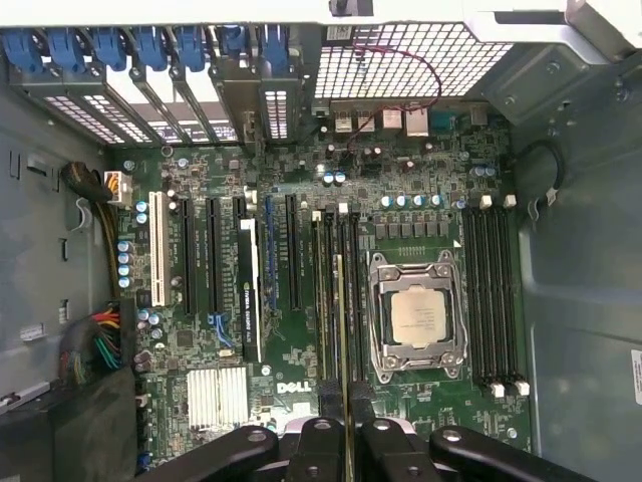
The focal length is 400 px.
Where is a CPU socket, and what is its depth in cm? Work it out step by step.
Location: (417, 326)
Edges: (416, 264), (419, 368)
Apparent span = √((419 − 416)² + (368 − 264)²) = 104 px
Physical span ≈ 8.2 cm
Depth = focal length × physical span ÷ apparent span = 400 × 8.2 ÷ 104 = 31.5 cm
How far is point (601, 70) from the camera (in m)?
0.202
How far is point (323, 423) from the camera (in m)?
0.119
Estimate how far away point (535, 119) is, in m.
0.270
